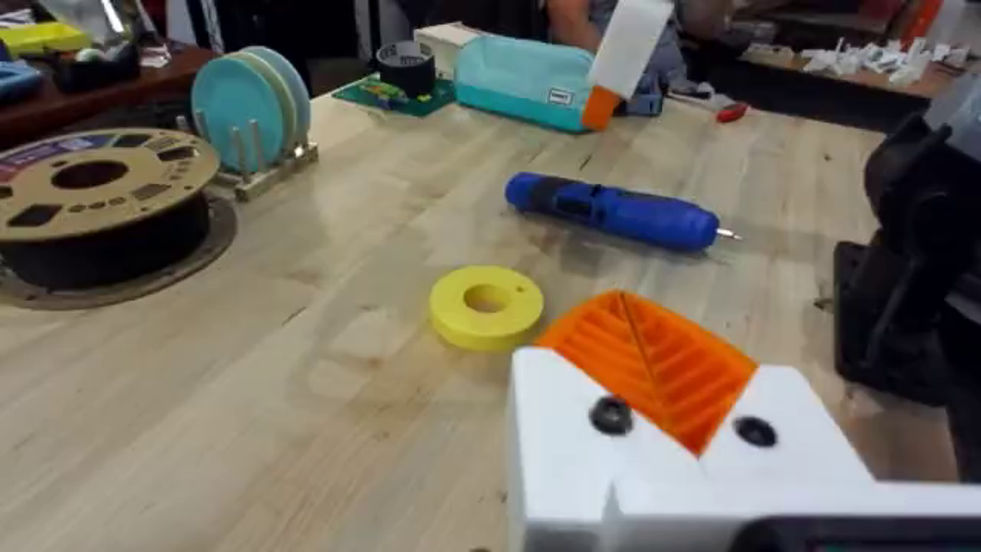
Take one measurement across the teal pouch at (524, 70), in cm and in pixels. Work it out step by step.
True size: about 10.2 cm
Opposite edges: (518, 117), (529, 41)
Size in the image = sqrt((529 - 518)^2 + (117 - 41)^2) = 77 px
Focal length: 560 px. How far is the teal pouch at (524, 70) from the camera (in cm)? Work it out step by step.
Distance = focal length * true size / size in the image = 560 * 10.2 / 77 = 74.2 cm
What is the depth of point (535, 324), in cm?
41.8
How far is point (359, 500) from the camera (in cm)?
30.9
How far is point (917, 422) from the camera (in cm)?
37.4
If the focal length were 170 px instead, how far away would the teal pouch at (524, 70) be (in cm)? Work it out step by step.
Distance = focal length * true size / size in the image = 170 * 10.2 / 77 = 22.5 cm
